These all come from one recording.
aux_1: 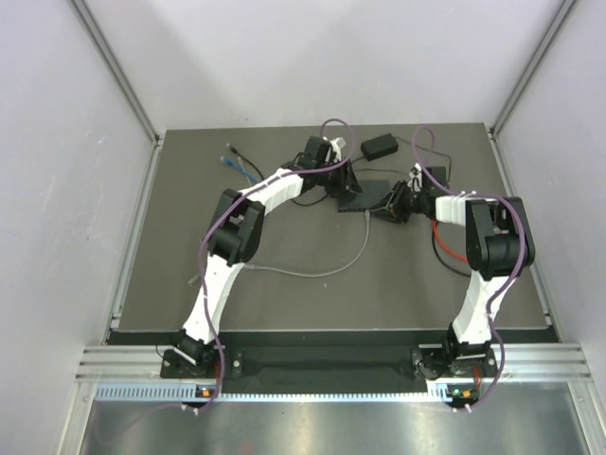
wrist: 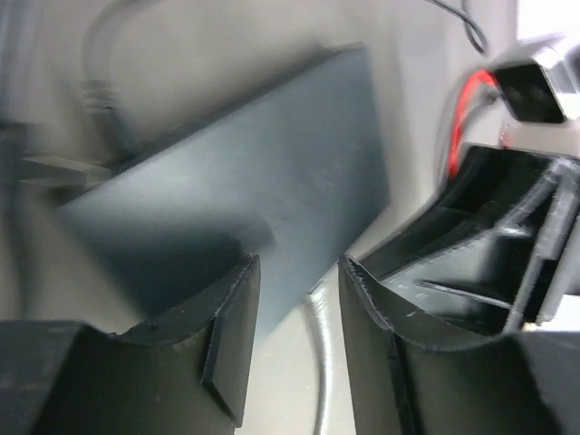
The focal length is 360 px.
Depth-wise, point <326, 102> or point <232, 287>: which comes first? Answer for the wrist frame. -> In the depth comparison of point <326, 102> and point <232, 287>, the closer one is point <232, 287>.
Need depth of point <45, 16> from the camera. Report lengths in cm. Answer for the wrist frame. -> Point <45, 16> appears at a camera distance of 10.7 centimeters.
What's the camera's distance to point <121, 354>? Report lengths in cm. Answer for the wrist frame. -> The depth of point <121, 354> is 4.2 centimeters.
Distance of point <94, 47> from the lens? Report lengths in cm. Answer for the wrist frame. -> The estimated depth of point <94, 47> from the camera is 11.8 centimeters.
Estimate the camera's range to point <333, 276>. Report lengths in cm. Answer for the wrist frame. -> By my estimate, point <333, 276> is 23.7 centimeters from the camera.
